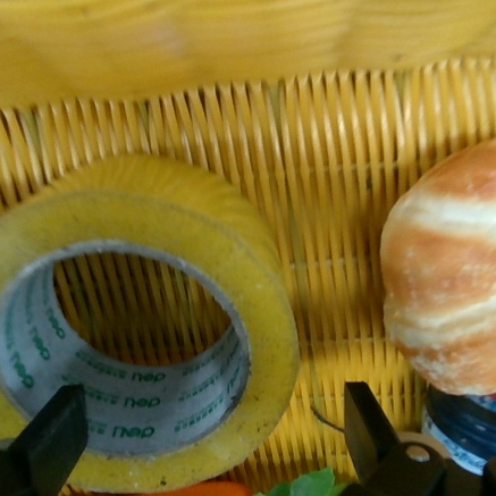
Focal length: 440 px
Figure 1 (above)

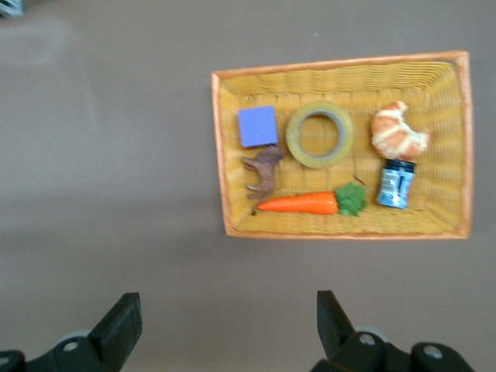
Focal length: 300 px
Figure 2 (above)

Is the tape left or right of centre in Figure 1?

Left.

